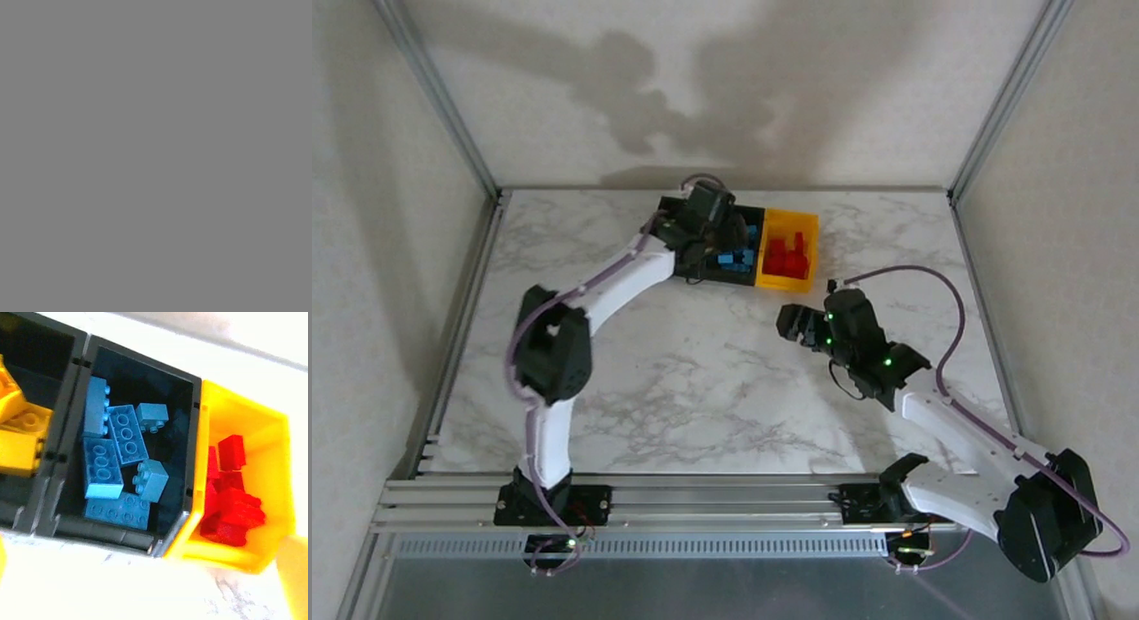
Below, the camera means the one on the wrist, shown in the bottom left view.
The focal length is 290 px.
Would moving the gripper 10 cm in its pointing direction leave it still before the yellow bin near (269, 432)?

yes

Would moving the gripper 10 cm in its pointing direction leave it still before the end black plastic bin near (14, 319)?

yes

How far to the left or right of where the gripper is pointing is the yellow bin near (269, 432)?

right by 15.0 cm

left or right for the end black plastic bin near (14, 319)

left

